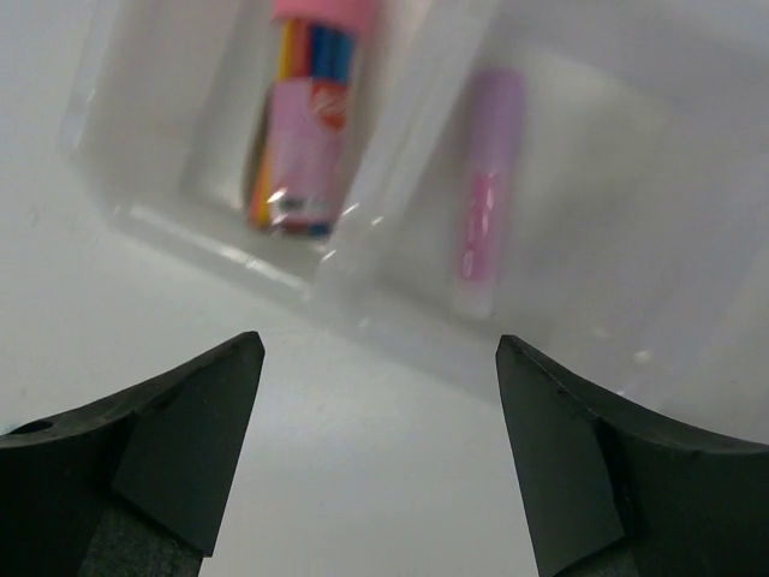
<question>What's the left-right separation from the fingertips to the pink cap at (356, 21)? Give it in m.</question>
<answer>0.013 m left</answer>
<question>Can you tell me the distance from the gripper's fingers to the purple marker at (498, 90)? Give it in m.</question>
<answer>about 0.144 m</answer>
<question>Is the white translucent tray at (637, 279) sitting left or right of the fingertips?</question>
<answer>right</answer>
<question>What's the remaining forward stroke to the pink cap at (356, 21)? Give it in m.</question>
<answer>about 0.144 m</answer>
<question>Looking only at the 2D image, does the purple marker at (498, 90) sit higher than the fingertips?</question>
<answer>yes</answer>
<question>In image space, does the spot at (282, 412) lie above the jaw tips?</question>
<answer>no</answer>
